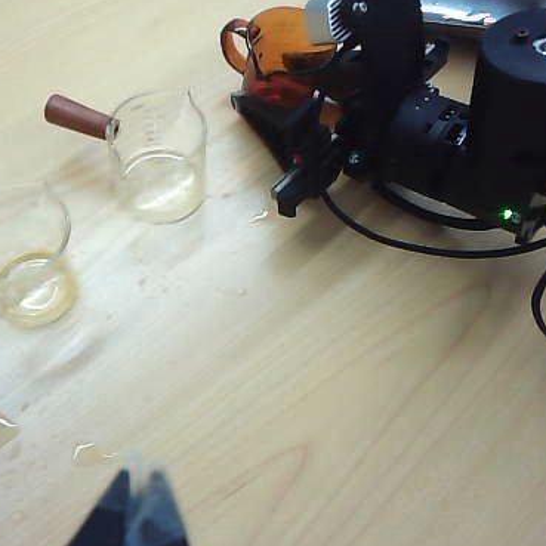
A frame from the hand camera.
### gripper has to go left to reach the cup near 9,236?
yep

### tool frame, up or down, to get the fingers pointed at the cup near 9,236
Move down.

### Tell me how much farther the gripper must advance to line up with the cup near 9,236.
That'd be 0.30 m.

